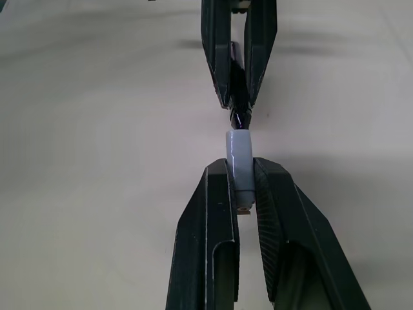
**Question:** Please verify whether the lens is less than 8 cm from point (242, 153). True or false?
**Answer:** false

